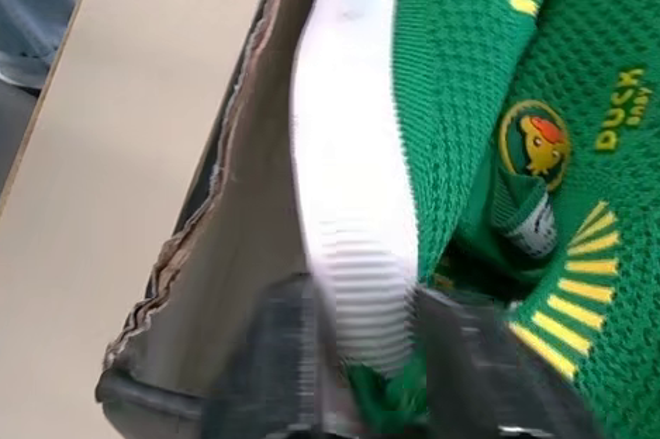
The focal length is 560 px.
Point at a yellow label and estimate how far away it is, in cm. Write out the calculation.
Pixel: (628, 100)
Endpoints: (612, 151), (640, 68)
Size in pixels = √((640 − 612)² + (151 − 68)²) = 88 px
True size ≈ 2.0 cm
Depth = focal length × true size / size in pixels = 560 × 2.0 / 88 = 12.7 cm
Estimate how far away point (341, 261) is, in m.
0.094
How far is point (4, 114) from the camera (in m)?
0.334
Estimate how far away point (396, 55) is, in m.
0.104
